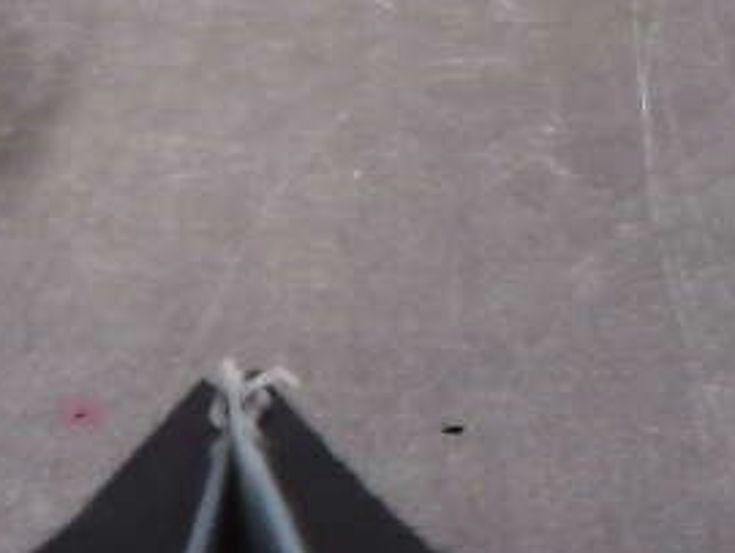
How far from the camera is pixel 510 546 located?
273 millimetres

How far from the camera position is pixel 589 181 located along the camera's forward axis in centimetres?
38.6

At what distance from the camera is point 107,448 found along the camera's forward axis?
28.7cm

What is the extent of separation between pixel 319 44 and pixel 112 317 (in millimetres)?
167

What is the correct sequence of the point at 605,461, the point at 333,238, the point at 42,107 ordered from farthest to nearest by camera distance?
the point at 42,107, the point at 333,238, the point at 605,461

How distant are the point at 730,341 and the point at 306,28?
0.204 metres

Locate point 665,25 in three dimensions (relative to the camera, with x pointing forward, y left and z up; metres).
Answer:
(0.474, -0.113, 0.096)

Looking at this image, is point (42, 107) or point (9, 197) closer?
point (9, 197)

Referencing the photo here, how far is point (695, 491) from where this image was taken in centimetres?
29.0

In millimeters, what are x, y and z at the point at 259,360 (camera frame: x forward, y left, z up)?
(313, 27, -21)

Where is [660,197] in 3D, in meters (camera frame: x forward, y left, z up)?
(0.382, -0.088, 0.024)

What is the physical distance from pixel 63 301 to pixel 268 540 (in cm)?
23.8

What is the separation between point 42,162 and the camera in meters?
0.377

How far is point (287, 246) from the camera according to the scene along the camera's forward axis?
0.351 meters

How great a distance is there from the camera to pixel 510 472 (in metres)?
0.290

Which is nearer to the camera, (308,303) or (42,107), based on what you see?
(308,303)

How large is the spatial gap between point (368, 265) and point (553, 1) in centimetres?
19.2

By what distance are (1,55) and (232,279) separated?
0.156 m

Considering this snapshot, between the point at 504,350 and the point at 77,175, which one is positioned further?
the point at 77,175

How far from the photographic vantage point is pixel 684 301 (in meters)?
0.343

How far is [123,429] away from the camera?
0.292 meters

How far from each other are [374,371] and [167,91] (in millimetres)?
152

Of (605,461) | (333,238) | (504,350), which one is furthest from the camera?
(333,238)
